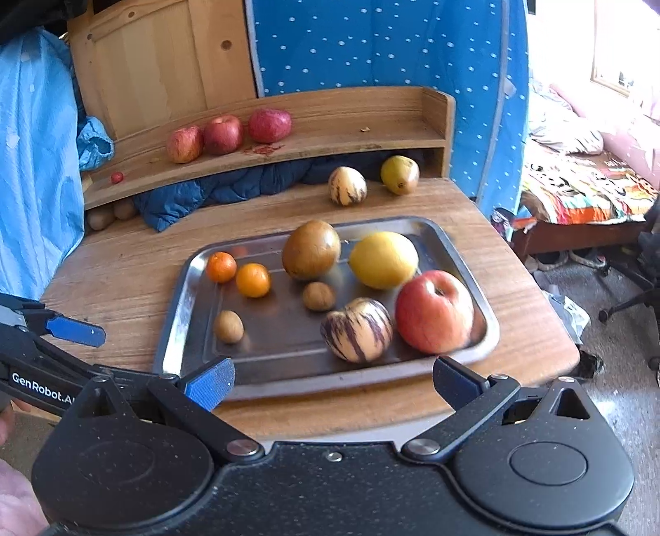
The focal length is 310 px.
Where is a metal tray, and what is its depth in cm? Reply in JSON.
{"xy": [280, 356], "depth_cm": 25.6}
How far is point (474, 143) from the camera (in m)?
0.497
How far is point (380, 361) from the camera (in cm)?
24.0
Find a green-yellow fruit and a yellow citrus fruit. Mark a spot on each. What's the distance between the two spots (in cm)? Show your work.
Green-yellow fruit: at (383, 259), depth ≈ 26.7 cm
Yellow citrus fruit: at (253, 278), depth ≈ 28.9 cm
Offset in the image plane ≈ 12.2 cm
Depth offset = 28.9 - 26.7 = 2.2 cm
Total distance = √(offset in the image plane² + depth offset²) = √(12.2² + 2.2²) = 12.4 cm
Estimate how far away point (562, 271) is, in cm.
126.5
